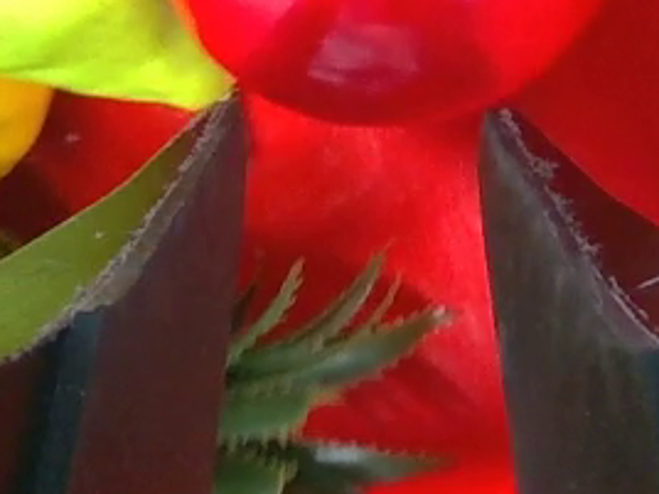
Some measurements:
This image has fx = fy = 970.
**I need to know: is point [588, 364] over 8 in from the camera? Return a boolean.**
False

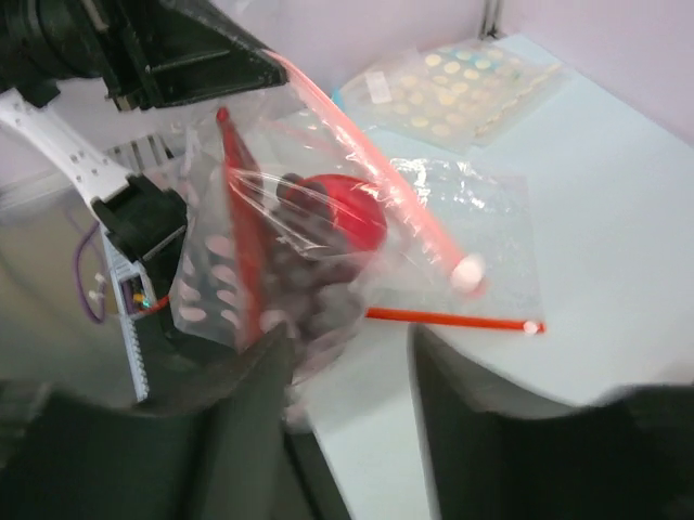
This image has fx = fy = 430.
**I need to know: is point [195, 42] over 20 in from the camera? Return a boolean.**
False

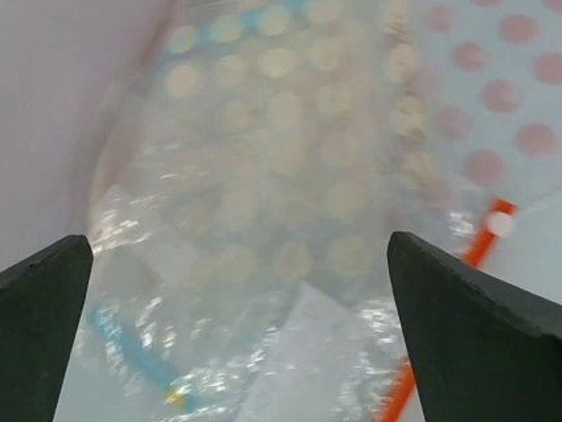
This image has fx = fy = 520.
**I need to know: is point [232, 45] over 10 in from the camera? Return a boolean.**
True

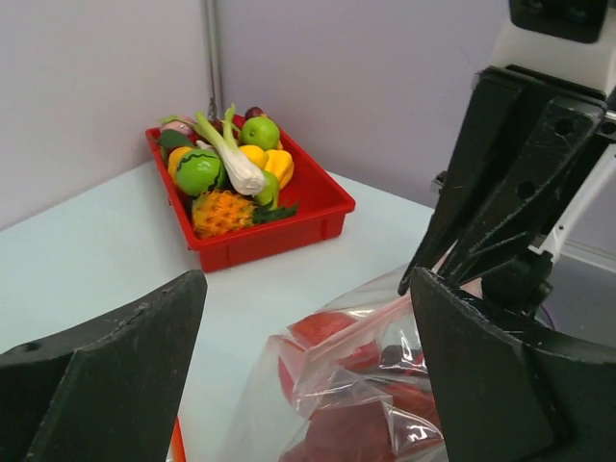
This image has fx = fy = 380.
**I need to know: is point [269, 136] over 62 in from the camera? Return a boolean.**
False

